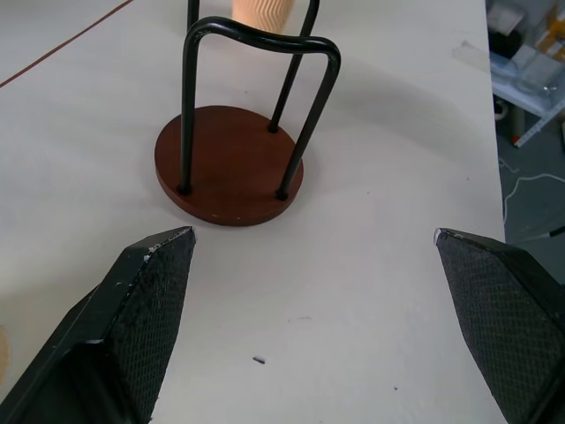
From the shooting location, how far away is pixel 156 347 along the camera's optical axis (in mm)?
74

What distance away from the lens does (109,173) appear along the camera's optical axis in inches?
8.33

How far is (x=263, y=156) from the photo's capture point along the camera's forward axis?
0.24 meters

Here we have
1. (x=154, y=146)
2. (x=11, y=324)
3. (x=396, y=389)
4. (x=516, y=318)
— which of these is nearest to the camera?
(x=516, y=318)

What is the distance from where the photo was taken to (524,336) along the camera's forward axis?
0.216 feet

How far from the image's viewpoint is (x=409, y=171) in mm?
283

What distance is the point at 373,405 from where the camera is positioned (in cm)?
17.8

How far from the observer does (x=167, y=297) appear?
8.0cm

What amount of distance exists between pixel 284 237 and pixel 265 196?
2.9cm

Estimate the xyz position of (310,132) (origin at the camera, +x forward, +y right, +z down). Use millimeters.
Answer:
(184, 15, -42)

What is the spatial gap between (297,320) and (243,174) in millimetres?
98

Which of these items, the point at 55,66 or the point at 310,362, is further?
the point at 55,66

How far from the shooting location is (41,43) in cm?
25.5

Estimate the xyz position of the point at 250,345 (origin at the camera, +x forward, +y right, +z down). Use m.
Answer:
(0.178, -0.016, 0.068)

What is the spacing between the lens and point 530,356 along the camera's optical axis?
0.07 meters

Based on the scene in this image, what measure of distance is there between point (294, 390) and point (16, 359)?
0.412ft

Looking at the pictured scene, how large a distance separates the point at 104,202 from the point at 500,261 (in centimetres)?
19.6

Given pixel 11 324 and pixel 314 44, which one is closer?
pixel 314 44

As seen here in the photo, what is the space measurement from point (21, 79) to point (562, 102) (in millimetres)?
1594

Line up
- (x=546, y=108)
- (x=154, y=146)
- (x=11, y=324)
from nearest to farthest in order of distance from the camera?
(x=11, y=324)
(x=154, y=146)
(x=546, y=108)

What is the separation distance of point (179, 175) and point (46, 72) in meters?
0.13

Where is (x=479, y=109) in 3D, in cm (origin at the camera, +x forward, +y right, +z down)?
(37.3, 21.4, -11.3)

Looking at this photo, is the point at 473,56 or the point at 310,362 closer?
the point at 310,362
